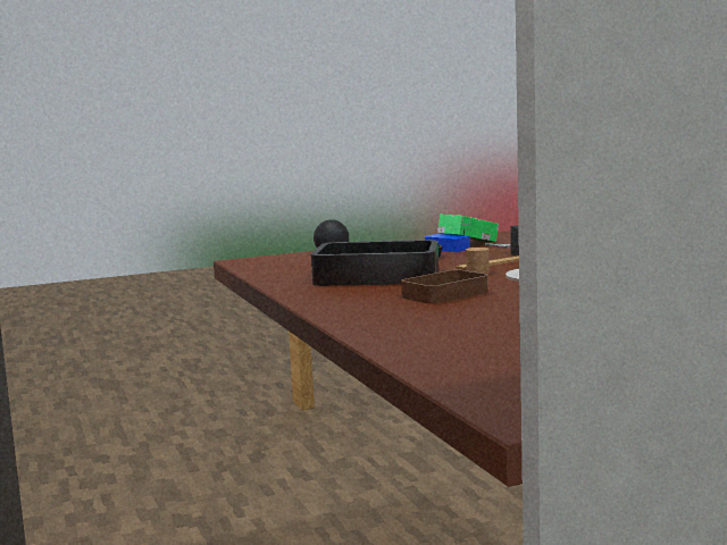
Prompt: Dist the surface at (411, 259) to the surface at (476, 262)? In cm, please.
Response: 10.1

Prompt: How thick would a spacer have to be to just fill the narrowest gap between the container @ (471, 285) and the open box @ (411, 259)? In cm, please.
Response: 3.7

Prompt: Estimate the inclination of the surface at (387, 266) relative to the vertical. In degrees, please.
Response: 0

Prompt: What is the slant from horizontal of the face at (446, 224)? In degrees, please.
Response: 76

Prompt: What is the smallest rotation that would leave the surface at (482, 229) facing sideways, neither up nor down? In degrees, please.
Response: 0

